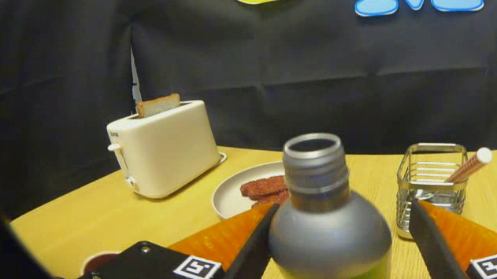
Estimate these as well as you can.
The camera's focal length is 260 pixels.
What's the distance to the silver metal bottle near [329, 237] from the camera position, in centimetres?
around 10.2 centimetres
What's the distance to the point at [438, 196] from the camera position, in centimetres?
around 19.9 centimetres
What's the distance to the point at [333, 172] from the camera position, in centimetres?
around 10.1 centimetres
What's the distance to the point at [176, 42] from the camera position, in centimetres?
around 86.3 centimetres
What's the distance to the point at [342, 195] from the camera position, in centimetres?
around 10.7 centimetres
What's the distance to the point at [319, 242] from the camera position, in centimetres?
around 10.3 centimetres
